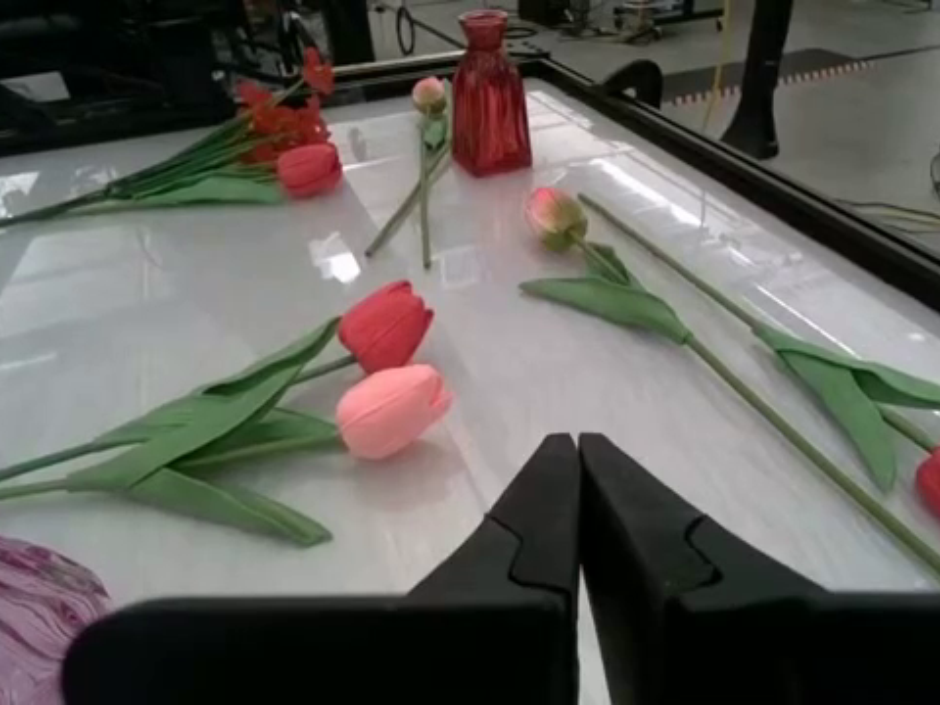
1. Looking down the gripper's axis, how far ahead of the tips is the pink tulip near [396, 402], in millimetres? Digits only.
133
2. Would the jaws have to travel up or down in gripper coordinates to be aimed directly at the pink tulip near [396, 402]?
down
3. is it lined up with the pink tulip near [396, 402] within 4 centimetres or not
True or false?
false
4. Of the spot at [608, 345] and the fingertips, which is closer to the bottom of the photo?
the fingertips
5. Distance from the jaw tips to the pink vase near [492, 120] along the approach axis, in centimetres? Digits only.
42.5
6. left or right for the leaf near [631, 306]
right
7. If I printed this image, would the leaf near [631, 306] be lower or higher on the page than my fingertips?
higher
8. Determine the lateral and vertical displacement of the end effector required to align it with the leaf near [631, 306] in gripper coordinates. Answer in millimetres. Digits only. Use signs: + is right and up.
(48, -36)
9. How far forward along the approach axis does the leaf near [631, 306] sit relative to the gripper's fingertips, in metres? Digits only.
0.221
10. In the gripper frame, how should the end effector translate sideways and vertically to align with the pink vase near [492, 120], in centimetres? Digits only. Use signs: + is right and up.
(-3.1, 5.4)
